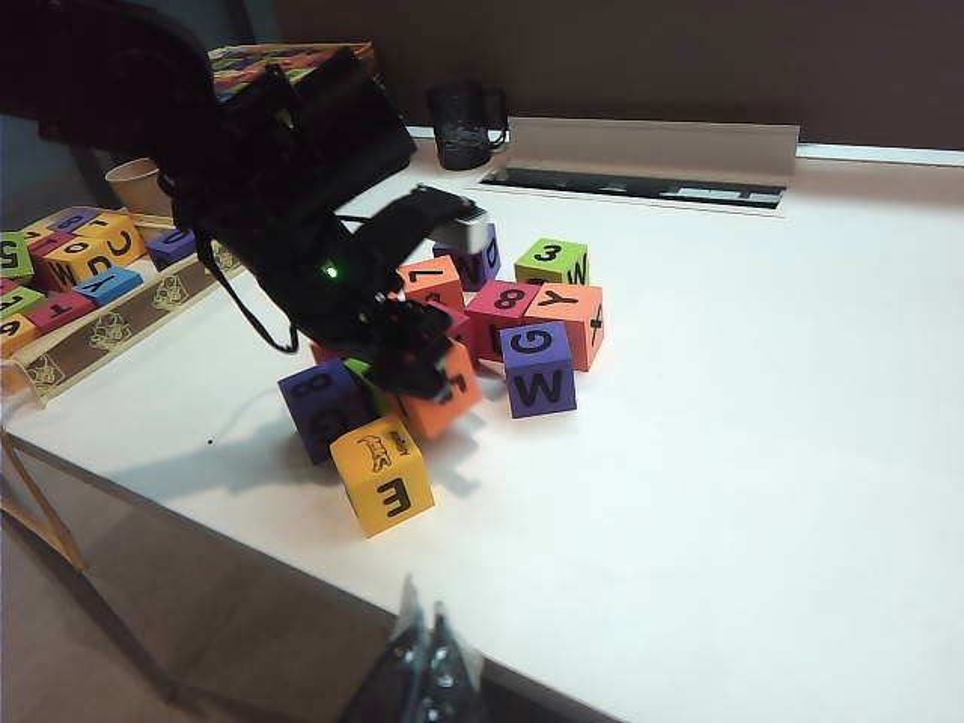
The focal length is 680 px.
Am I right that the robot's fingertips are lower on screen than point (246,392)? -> Yes.
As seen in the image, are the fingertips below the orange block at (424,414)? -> Yes.
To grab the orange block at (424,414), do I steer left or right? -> Left.
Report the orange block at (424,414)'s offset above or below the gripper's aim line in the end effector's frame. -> 189mm down.
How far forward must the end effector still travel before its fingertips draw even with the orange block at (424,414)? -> About 307mm.
